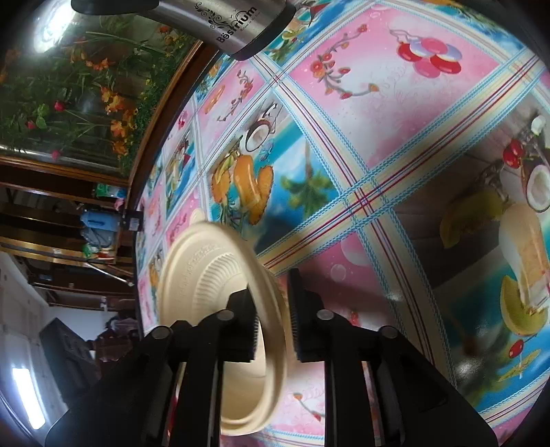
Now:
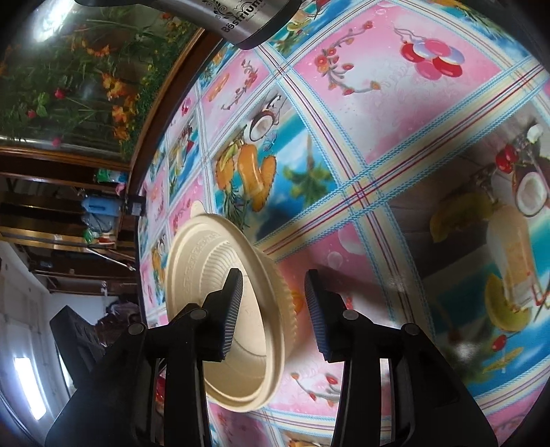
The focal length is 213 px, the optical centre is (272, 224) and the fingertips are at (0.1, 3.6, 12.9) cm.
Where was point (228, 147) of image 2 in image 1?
[223, 159]
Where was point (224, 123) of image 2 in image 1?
[220, 134]
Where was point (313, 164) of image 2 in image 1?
[312, 172]
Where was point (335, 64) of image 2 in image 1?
[331, 69]
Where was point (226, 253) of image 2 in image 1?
[223, 266]
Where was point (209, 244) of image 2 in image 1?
[207, 256]
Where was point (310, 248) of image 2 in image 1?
[312, 261]
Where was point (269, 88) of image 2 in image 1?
[265, 97]
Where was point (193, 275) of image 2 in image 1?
[187, 289]
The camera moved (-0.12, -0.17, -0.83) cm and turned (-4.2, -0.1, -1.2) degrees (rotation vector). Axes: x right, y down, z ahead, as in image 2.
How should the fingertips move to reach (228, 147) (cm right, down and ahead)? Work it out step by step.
Match in image 1: (223, 159)
Lens distortion: small
Corrected for the turn = (223, 159) rotated by (4.2, 0.1, 1.2) degrees = (224, 140)
Parallax in y = 140 − 147 = -7 px, too small to triangulate
Depth by eye ≈ 21.3 cm
Right of the camera ≈ -4.8 cm
Down from the camera ≈ -8.2 cm
From the fingertips = (right, down, depth) − fingertips = (-4.8, -8.2, 21.3) − (0.1, 3.6, 12.9) = (-4.9, -11.8, 8.4) cm
Would closing now pinch that exact spot? no
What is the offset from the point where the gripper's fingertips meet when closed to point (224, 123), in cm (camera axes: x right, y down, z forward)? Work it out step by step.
Match in image 1: (220, 134)
Lens distortion: too large to triangulate
Depth by eye ≈ 22.5 cm
Right of the camera ≈ -5.6 cm
Down from the camera ≈ -11.9 cm
From the fingertips = (right, down, depth) − fingertips = (-5.6, -11.9, 22.5) − (0.1, 3.6, 12.9) = (-5.7, -15.5, 9.6) cm
Would closing now pinch that exact spot? no
